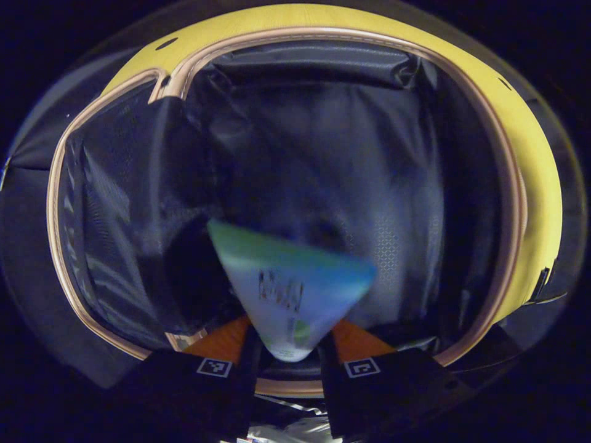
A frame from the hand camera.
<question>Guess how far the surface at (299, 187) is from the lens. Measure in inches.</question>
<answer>6.3 inches.</answer>
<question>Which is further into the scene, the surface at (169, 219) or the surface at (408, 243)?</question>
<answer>The surface at (408, 243).</answer>
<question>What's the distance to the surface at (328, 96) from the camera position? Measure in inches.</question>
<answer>6.2 inches.</answer>
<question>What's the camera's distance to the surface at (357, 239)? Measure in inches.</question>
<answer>6.3 inches.</answer>
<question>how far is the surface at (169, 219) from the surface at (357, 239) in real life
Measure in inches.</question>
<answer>5.5 inches.</answer>
